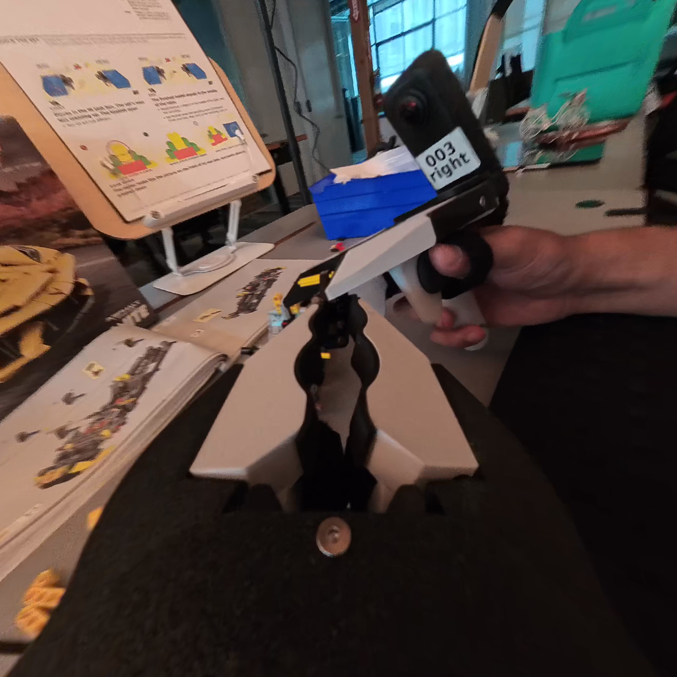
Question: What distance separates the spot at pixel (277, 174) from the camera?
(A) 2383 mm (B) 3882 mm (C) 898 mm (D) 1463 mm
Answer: A

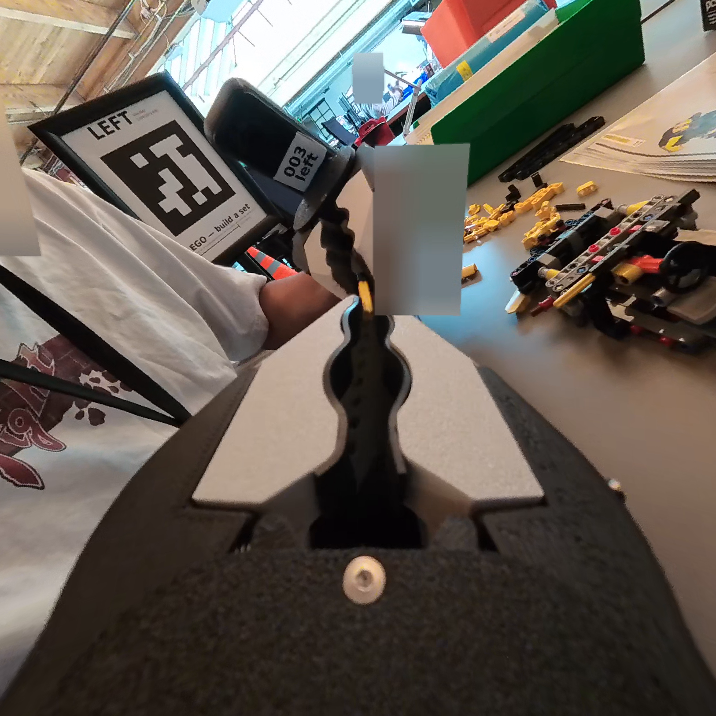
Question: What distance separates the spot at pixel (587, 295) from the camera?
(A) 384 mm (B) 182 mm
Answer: B

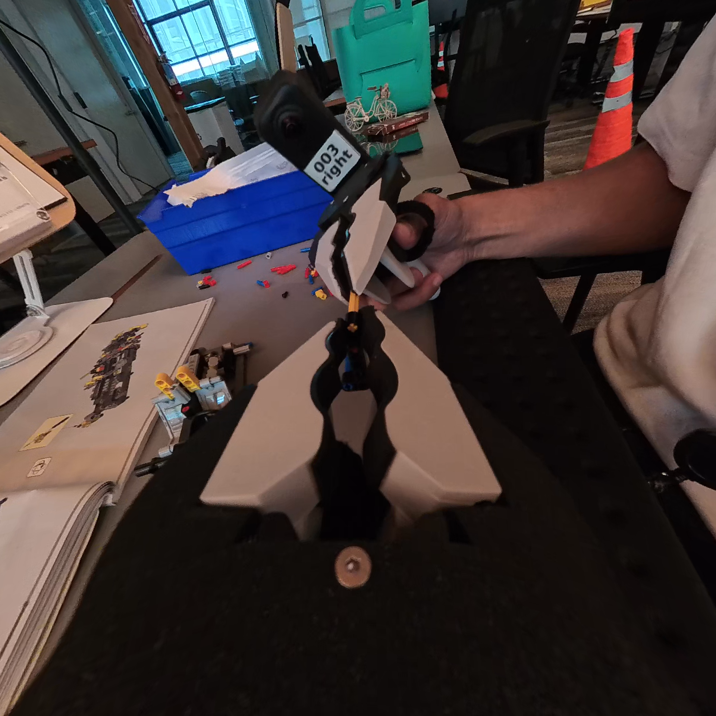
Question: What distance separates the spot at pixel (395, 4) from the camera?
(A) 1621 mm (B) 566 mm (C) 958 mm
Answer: C

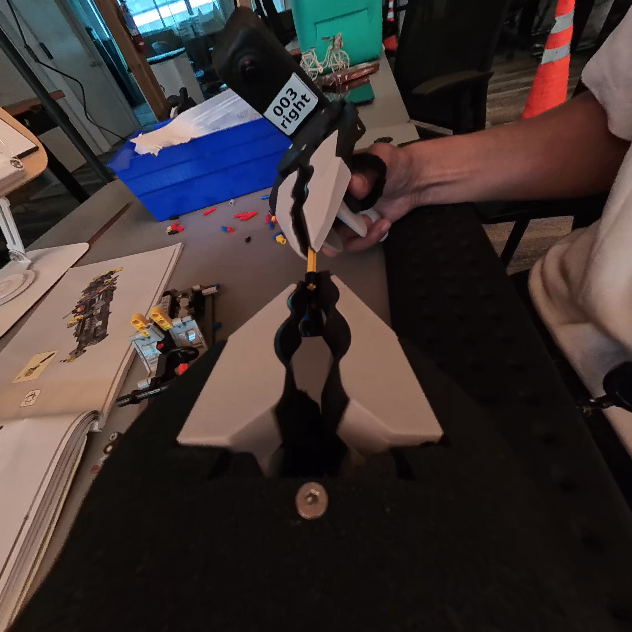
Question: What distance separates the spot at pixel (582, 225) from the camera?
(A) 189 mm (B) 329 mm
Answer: B

